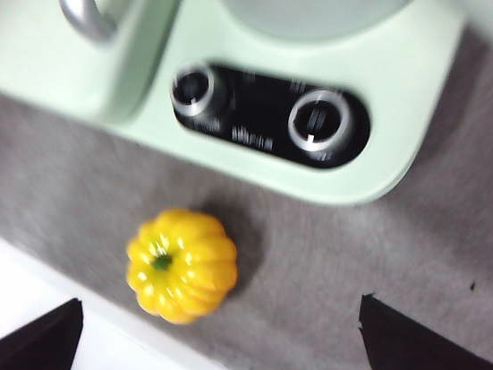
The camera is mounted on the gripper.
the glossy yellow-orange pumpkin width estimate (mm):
78
